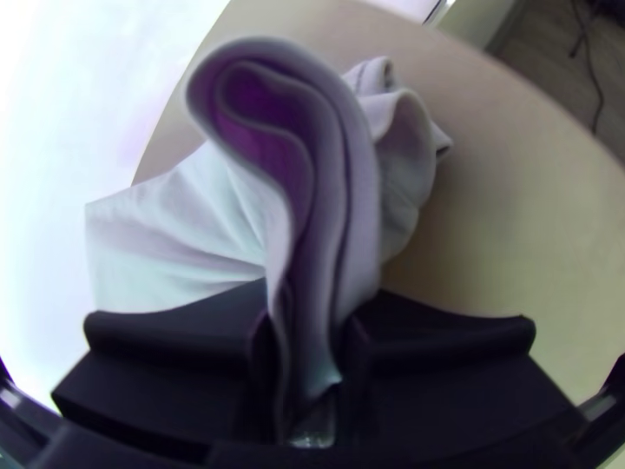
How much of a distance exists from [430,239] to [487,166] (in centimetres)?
3.4

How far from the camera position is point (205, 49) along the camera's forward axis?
0.18 m

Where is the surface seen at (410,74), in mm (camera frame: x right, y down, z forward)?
(40, -64, 104)

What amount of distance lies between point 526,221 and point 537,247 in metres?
0.01

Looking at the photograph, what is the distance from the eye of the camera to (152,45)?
7.15 inches

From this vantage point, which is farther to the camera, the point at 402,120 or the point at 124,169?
the point at 124,169

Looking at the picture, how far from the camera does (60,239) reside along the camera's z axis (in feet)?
0.82

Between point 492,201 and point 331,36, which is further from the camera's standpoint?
point 331,36

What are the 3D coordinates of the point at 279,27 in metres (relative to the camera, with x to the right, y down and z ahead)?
(-0.019, -0.117, 0.139)

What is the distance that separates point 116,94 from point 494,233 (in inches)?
10.96

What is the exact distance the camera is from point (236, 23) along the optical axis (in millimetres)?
159

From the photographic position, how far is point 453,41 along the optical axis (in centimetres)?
9.2

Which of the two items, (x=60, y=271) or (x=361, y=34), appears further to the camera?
(x=60, y=271)

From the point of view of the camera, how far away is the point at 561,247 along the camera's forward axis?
7.8cm

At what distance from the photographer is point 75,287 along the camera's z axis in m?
0.31

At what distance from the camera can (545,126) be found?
0.255 ft

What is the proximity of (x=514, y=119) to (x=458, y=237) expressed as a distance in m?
0.05
